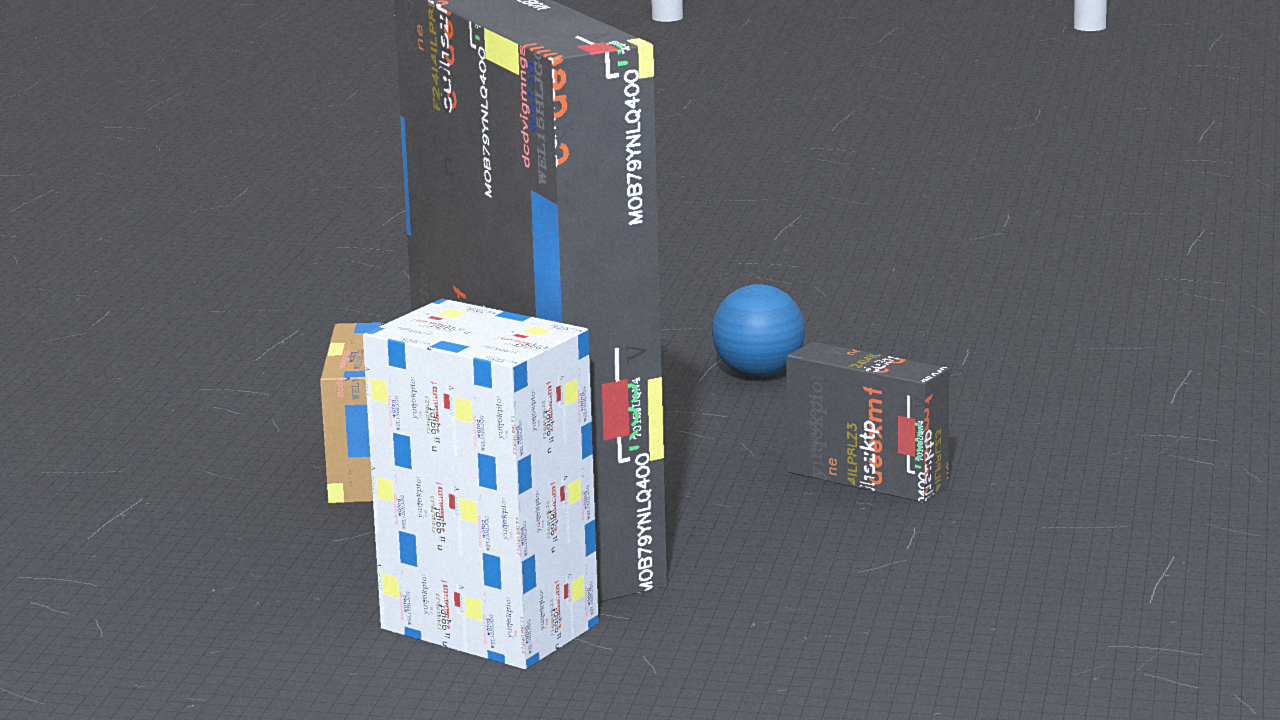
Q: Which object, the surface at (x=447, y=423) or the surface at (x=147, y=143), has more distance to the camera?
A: the surface at (x=147, y=143)
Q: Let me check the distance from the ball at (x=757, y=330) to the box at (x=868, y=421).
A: 0.17m
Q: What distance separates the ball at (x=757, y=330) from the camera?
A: 1.79m
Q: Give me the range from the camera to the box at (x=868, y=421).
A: 1.63m
